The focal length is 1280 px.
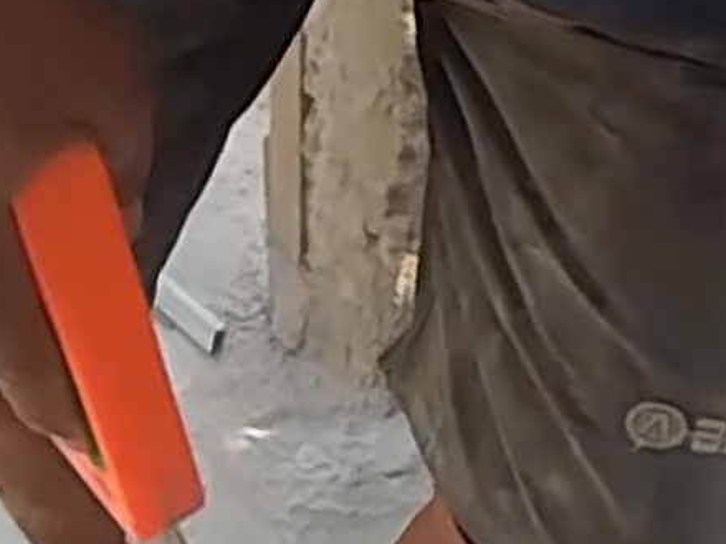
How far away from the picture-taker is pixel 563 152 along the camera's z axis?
1.574ft

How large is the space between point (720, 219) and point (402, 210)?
2.100 feet

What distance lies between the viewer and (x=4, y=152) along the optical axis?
0.25m

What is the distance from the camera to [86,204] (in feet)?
0.91

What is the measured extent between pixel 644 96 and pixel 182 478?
0.23 meters

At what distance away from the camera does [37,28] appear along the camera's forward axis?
9.99 inches

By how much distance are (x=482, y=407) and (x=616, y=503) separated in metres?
0.07

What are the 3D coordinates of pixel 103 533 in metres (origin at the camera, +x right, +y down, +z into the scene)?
(-0.164, 0.165, 0.792)

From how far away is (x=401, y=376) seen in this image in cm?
60.1

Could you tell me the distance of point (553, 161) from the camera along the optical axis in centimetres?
48.3

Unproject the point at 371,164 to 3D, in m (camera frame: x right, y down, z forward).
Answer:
(0.006, -0.088, 1.086)

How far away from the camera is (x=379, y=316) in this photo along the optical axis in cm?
118.0

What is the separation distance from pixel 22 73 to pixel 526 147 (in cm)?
27.2

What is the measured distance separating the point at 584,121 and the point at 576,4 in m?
0.23

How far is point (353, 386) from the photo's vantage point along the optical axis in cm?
123.0

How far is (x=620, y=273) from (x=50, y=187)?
25.7 cm

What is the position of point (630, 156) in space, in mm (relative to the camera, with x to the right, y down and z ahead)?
(94, -40, 468)

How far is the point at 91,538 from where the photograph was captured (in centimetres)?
79.3
